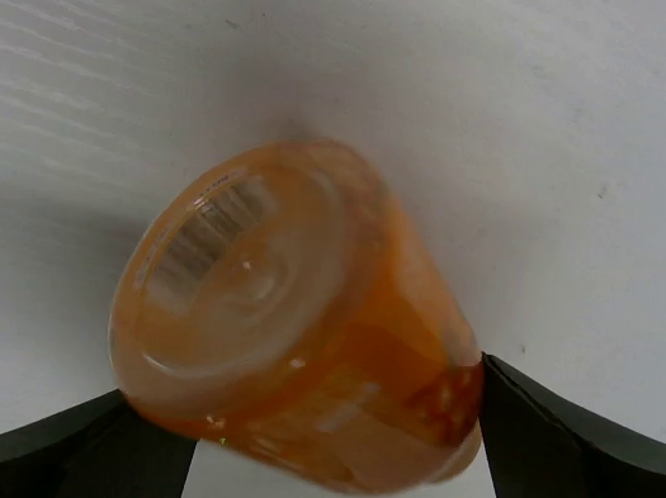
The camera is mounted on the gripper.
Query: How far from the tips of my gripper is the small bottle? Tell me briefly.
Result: Close to 6.0 cm.
